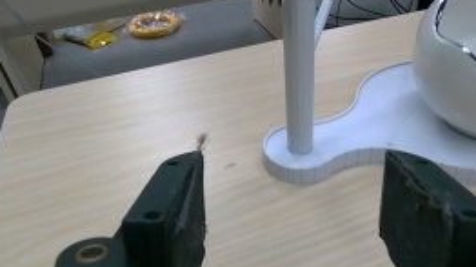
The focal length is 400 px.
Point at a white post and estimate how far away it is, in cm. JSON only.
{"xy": [298, 6], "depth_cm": 22.8}
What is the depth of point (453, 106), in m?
0.28
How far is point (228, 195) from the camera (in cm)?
28.8
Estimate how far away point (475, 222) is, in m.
0.07
